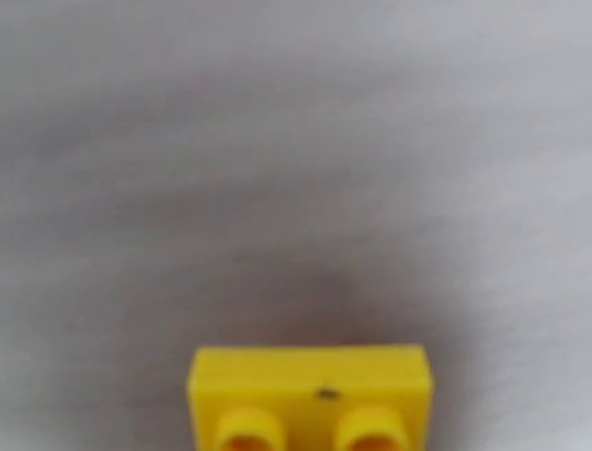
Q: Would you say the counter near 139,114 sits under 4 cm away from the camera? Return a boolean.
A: False
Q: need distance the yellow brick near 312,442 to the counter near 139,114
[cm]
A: Roughly 5.3 cm.
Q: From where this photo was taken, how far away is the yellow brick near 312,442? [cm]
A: Roughly 7.1 cm.
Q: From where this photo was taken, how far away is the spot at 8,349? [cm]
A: Roughly 9.4 cm.
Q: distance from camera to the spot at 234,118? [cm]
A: Roughly 8.1 cm.
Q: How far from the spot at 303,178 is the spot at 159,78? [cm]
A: Roughly 2.6 cm.
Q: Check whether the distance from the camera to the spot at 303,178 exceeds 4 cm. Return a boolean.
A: True
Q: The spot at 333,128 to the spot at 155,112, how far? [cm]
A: Roughly 2.6 cm.
